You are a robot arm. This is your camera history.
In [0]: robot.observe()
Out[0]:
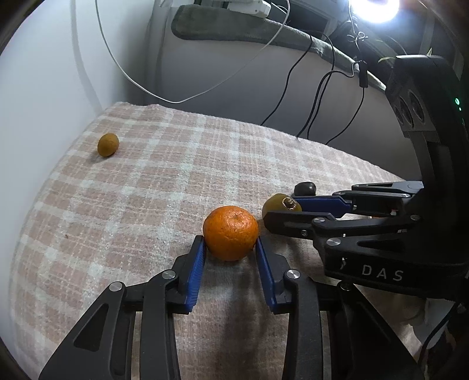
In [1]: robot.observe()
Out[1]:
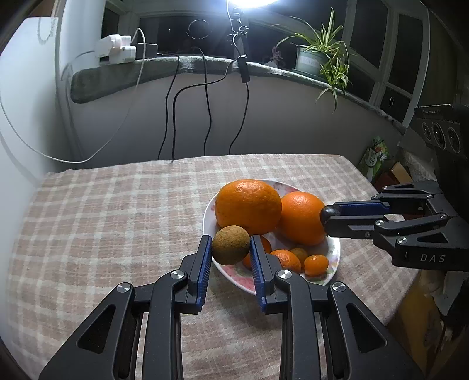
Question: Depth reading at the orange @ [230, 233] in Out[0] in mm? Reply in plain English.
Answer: Close to 108 mm.

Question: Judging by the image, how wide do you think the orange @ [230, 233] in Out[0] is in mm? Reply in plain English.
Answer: I'd put it at 37 mm.

